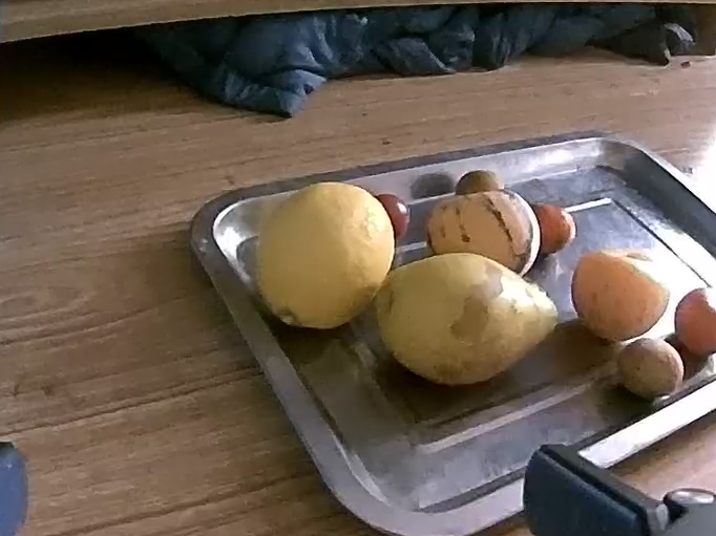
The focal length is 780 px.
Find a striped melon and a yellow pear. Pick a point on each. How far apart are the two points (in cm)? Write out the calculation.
Striped melon: pixel (482, 230), depth ≈ 32.8 cm
Yellow pear: pixel (464, 317), depth ≈ 27.5 cm
Difference across the image ≈ 3.9 cm
Depth difference = 32.8 − 27.5 = 5.3 cm
Distance = √(difference across the image² + depth difference²) = √(3.9² + 5.3²) = 6.6 cm
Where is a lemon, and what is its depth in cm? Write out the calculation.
Pixel: (324, 254)
Edge pixels: (317, 328), (330, 182)
Size in the image = √((330 − 317)² + (328 − 182)²) = 147 px
Actual size ≈ 5.8 cm
Distance = focal length × actual size / size in the image = 780 × 5.8 / 147 = 30.8 cm
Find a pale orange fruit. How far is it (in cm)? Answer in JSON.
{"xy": [618, 293], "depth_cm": 31.3}
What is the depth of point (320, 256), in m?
0.298
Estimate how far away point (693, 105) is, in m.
0.543
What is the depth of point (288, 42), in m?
0.468
